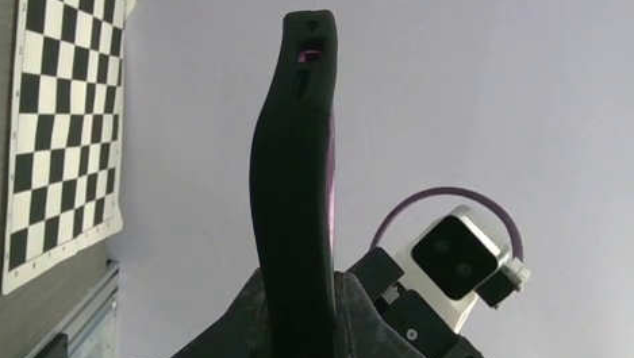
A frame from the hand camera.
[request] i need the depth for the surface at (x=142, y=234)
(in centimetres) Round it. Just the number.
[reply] 89
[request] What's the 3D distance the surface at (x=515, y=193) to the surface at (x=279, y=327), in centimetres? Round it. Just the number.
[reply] 82
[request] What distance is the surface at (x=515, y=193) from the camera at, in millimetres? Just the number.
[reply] 868
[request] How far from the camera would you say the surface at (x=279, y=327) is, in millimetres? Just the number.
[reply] 106
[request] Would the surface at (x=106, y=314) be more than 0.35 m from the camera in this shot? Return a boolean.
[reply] true
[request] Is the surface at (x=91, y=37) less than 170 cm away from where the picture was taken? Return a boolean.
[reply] true
